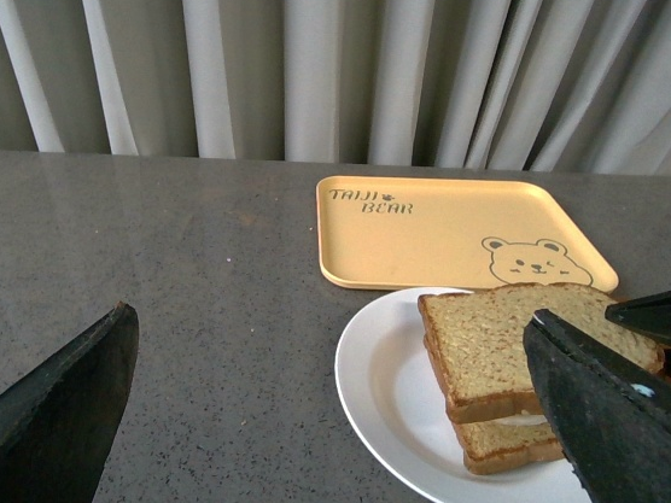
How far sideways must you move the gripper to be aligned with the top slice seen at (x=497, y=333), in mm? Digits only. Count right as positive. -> +145
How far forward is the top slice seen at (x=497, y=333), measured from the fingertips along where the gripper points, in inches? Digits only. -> 7.1
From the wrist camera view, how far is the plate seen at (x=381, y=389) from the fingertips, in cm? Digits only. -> 29.5
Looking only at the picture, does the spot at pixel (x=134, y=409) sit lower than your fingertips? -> yes
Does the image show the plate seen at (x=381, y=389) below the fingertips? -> yes
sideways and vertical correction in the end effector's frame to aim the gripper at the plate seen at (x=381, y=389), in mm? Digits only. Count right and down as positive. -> [+66, +227]
